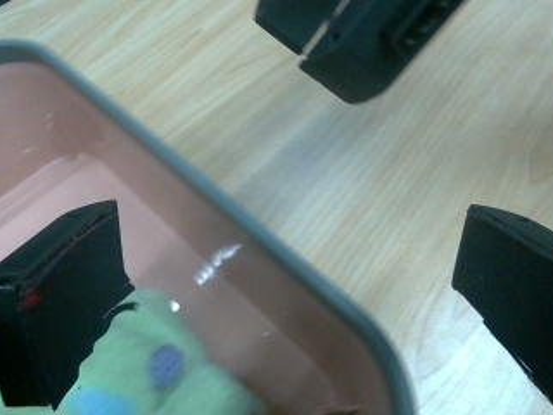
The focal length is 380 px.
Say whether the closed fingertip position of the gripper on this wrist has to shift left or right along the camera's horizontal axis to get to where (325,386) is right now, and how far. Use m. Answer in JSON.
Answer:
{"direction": "right", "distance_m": 0.022}

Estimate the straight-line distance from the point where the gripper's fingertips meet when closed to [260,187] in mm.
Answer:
137

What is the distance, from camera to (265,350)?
196 mm

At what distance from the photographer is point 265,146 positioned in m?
0.264

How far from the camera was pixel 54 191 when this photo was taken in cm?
24.4

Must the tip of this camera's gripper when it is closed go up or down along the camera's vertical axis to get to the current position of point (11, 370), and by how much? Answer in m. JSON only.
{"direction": "down", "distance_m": 0.019}

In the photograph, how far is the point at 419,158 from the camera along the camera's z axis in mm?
258

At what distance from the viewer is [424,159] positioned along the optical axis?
25.7cm

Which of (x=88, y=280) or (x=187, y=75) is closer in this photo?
(x=88, y=280)

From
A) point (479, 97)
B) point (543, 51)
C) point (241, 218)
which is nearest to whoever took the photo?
point (241, 218)

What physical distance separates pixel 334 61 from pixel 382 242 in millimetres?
151

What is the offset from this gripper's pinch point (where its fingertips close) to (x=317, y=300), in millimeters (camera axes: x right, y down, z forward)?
(11, 24, 14)

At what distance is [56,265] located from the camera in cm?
6.3

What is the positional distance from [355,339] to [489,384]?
116mm

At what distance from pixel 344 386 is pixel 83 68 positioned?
0.311m

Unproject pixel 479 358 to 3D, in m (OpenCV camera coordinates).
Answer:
(0.103, 0.077, 0.197)

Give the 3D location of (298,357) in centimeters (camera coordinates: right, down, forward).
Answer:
(1.1, 7.7, 19.5)

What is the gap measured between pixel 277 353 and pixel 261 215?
0.084 m

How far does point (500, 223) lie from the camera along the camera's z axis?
0.274 feet

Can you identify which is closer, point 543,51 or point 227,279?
point 227,279

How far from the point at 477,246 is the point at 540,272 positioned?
0.017m

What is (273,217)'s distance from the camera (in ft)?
0.780

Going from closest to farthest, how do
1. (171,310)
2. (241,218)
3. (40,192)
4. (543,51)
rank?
(241,218)
(171,310)
(40,192)
(543,51)

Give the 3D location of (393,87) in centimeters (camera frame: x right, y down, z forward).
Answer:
(8.8, -9.1, 29.0)

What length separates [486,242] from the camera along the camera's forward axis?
0.285 feet

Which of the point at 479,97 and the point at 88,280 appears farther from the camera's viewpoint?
the point at 479,97

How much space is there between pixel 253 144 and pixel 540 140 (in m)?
0.195
